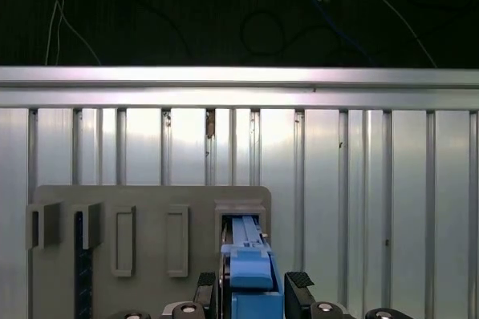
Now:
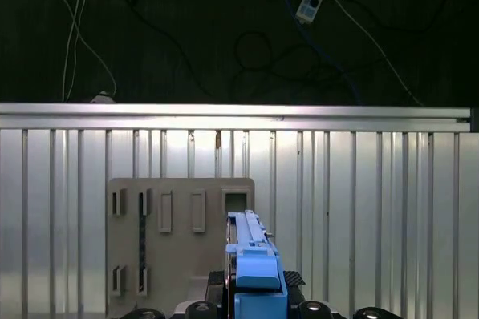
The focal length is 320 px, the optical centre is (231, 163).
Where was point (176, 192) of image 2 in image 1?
[142, 210]
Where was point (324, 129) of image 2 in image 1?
[383, 106]
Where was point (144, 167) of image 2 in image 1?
[90, 169]
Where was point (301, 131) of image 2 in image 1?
[345, 110]
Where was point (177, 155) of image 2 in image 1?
[144, 150]
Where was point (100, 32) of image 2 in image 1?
[86, 13]
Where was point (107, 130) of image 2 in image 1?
[30, 109]
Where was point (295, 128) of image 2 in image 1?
[336, 105]
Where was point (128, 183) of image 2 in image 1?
[65, 195]
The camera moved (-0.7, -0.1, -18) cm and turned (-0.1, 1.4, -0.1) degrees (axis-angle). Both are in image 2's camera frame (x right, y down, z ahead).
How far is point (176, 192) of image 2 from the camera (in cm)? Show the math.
Match in image 1: (142, 210)
Lens distortion: small
With the camera's turn undone = (142, 210) rotated by (0.1, -1.4, 0.1) degrees = (133, 210)
Parallax in x = 133 - 176 = -43 px
Pixels from centre = 133 - 231 = -98 px
Depth = (focal length × move right - pixels from centre × move ahead) / parallax = (320 × (-0.7) - (-98) × (-18)) / (-43) = (-224 - 1764) / (-43) = -1988 / (-43) = 46.2 cm
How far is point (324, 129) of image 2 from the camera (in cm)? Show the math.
Match in image 1: (383, 106)
Lens distortion: small
With the camera's turn undone = (383, 106) rotated by (0.1, -1.4, 0.1) degrees = (374, 106)
Parallax in x = 374 - 324 = 50 px
Pixels from centre = 374 - 231 = 143 px
Depth = (focal length × move right - pixels from centre × move ahead) / parallax = (320 × (-0.7) - 143 × (-18)) / 50 = (-224 - (-2574)) / 50 = 2350 / 50 = 47.0 cm
